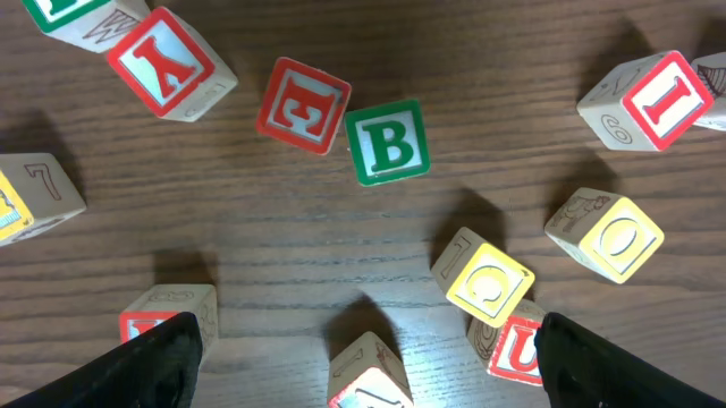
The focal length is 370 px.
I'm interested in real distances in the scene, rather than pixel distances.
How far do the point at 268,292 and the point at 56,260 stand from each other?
4.04 inches

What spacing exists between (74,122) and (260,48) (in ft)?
0.30

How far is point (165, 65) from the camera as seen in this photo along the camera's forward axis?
13.6 cm

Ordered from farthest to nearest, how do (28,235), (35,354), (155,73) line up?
(35,354), (28,235), (155,73)

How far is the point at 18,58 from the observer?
0.16 m

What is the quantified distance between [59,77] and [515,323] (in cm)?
23.0

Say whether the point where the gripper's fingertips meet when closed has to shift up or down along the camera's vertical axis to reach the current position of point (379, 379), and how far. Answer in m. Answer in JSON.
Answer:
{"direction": "down", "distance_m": 0.044}

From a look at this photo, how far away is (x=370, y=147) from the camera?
0.476 feet

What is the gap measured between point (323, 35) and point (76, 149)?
0.12 m

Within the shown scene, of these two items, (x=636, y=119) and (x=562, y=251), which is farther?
(x=562, y=251)

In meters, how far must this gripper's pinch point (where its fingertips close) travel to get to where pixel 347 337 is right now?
0.10

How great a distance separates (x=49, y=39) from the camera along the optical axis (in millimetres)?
160

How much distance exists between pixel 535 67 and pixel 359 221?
0.367ft

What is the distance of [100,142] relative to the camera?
0.552 feet

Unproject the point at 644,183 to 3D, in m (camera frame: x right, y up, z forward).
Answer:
(0.142, 0.011, 0.186)

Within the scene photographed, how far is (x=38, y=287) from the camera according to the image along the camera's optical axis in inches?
7.00

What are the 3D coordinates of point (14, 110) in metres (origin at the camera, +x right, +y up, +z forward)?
(-0.158, 0.042, 0.164)

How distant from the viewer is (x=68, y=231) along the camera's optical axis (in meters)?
0.17

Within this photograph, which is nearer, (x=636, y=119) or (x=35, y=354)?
(x=636, y=119)

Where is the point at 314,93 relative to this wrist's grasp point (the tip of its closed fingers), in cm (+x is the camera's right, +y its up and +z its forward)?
(-1.9, 7.6, 4.6)

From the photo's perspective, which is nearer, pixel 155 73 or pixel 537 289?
pixel 155 73

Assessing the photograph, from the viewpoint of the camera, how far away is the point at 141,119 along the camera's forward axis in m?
0.17

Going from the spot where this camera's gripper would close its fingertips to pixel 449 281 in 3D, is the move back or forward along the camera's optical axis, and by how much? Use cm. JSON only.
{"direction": "forward", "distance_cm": 6.7}

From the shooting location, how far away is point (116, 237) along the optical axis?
17.6 cm

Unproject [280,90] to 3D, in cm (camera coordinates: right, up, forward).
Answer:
(-3.2, 4.4, 14.0)

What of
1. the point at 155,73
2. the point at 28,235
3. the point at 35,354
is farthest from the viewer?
the point at 35,354

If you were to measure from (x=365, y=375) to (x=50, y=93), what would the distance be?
0.19 meters
